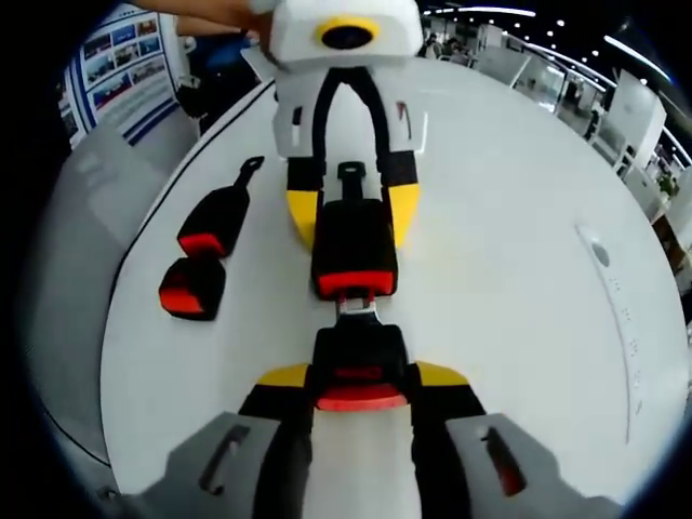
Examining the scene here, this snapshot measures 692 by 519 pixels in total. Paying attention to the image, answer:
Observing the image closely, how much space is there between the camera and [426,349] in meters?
0.131

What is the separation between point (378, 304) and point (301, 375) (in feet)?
0.242

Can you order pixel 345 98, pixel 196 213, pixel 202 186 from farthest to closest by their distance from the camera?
pixel 345 98
pixel 202 186
pixel 196 213

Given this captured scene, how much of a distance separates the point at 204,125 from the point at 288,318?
1.936 m

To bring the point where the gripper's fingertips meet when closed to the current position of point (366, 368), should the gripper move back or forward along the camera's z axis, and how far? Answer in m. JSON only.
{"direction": "back", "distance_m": 0.027}

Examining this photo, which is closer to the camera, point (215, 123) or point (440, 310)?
point (440, 310)

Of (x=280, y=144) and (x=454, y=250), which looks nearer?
(x=280, y=144)

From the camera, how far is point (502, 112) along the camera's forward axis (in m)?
0.383

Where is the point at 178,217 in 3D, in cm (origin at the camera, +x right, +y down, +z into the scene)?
(-21.2, -5.7, 20.9)

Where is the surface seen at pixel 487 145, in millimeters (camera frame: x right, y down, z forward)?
(198, -181, 268)

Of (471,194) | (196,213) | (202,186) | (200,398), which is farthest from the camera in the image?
(202,186)

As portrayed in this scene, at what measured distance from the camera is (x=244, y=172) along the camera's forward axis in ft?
0.764

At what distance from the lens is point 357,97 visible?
37.4 cm

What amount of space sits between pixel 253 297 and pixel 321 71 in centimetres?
15.9

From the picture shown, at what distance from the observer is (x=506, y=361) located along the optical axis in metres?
0.120

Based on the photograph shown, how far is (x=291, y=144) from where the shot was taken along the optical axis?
0.123 m

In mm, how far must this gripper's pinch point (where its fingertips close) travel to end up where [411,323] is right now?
42

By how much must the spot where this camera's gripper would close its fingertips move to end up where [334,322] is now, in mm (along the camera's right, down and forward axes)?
(-17, -25, 17)

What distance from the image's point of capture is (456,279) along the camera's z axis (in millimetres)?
156

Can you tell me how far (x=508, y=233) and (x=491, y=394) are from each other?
0.143 metres

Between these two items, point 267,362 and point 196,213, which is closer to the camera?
point 267,362

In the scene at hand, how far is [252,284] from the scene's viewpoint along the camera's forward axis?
15.9cm

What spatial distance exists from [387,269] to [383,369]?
5.4 centimetres

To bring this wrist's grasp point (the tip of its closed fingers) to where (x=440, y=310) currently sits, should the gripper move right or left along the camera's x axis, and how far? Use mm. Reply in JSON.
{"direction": "right", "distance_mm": 53}

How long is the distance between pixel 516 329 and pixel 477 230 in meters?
0.091

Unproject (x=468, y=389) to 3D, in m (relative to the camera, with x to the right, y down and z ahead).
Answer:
(0.045, 0.049, 0.072)

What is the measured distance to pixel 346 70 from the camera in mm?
104
